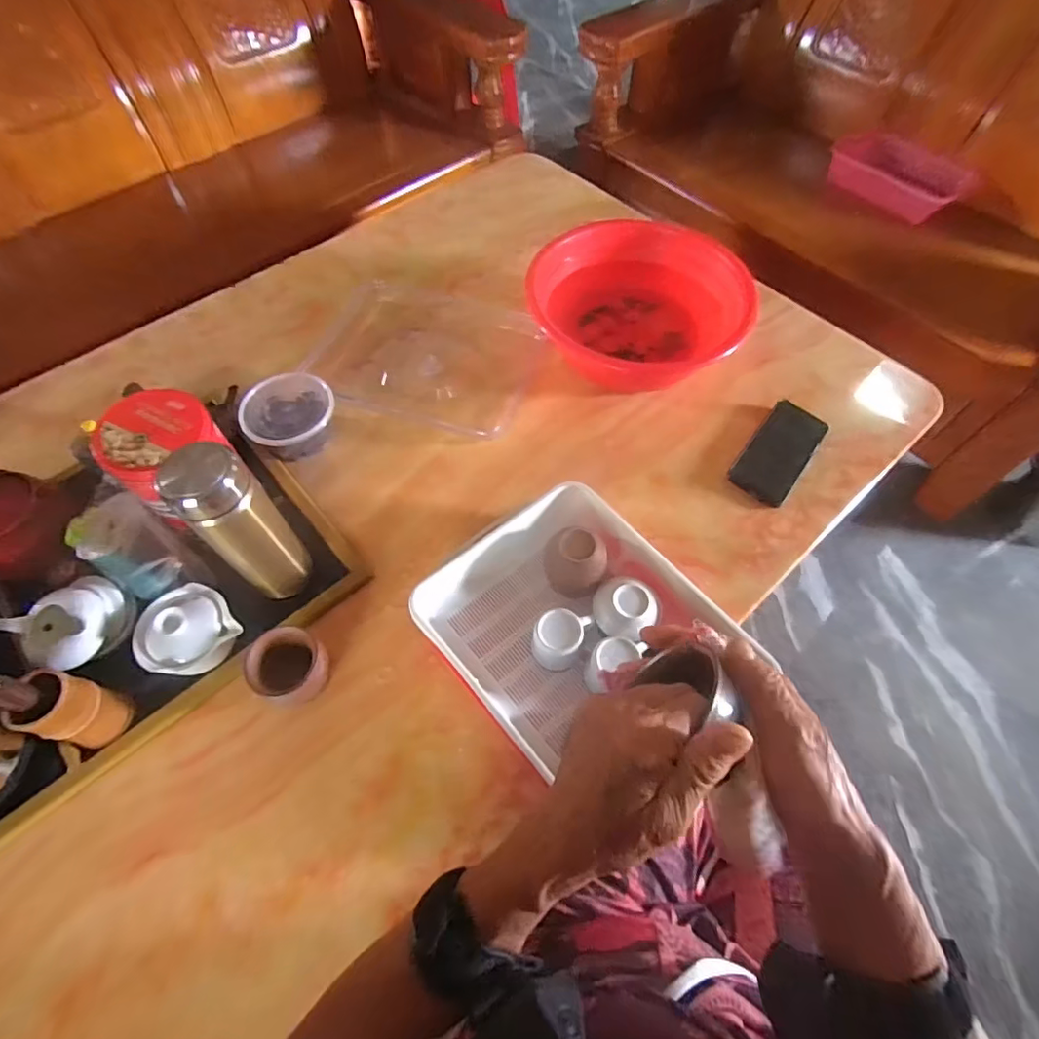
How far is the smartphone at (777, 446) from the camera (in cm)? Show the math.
Edges: (805, 410), (749, 496)
Actual size across the line of sight ~ 13.2 cm
Size in pixels = sqrt((805 - 749)**2 + (496 - 410)**2) = 103 px
Focal length ~ 550 px
Distance = focal length * actual size / size in pixels = 550 * 13.2 / 103 = 70.5 cm
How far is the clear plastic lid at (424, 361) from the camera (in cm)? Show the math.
Edges: (328, 331), (536, 379)
Actual size across the line of sight ~ 30.2 cm
Size in pixels = sqrt((536 - 328)**2 + (379 - 331)**2) = 213 px
Distance = focal length * actual size / size in pixels = 550 * 30.2 / 213 = 78.0 cm
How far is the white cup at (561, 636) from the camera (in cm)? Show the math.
Edges: (569, 609), (544, 668)
Actual size across the line of sight ~ 6.5 cm
Size in pixels = sqrt((569 - 544)**2 + (668 - 609)**2) = 64 px
Distance = focal length * actual size / size in pixels = 550 * 6.5 / 64 = 55.9 cm
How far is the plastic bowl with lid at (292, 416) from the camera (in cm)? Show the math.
Edges: (237, 414), (334, 414)
Actual size across the line of sight ~ 12.0 cm
Size in pixels = 334 - 237 = 97 px
Distance = focal length * actual size / size in pixels = 550 * 12.0 / 97 = 68.0 cm
